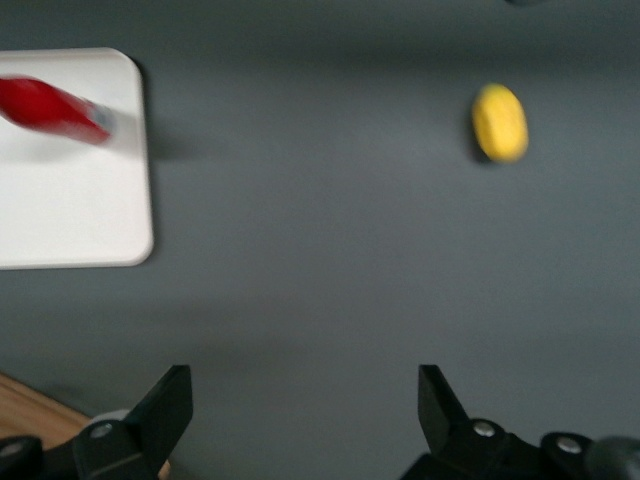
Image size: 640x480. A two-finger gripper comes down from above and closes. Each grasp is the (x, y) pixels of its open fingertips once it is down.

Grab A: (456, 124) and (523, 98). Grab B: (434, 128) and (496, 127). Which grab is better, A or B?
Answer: A

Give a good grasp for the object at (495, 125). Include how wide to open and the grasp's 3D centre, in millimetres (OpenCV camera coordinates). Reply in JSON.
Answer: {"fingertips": [[463, 132], [525, 125]], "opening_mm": 78, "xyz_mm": [209, -137, 471]}

